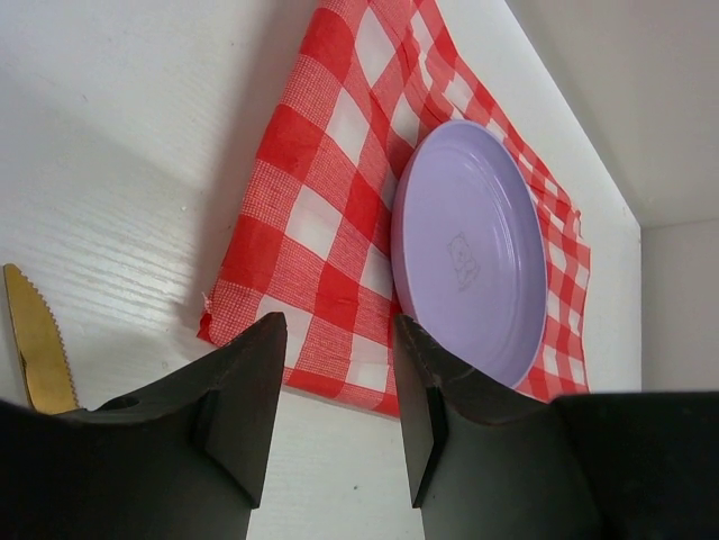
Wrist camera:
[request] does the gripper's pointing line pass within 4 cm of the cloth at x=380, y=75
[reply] yes
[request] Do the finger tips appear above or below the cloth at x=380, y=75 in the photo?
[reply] In the photo, the finger tips are below the cloth at x=380, y=75.
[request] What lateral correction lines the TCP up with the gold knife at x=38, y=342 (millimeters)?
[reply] 107 mm to the left, approximately.
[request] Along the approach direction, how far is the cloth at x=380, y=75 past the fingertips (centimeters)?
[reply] That'd be 16.9 cm.
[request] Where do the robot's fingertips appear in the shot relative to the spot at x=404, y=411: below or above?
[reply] The robot's fingertips appear above the spot at x=404, y=411 in the shot.
